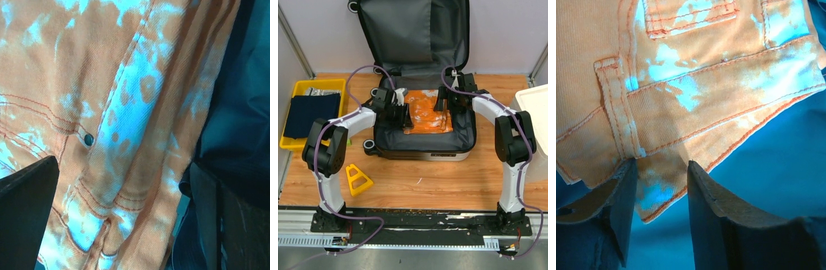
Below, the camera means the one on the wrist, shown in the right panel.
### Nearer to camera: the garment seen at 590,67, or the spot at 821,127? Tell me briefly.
Looks like the garment seen at 590,67.

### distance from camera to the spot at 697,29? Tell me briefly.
I'd say 5.8 inches.

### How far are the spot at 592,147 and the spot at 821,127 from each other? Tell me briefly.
roughly 9.9 inches

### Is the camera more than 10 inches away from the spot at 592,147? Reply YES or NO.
NO

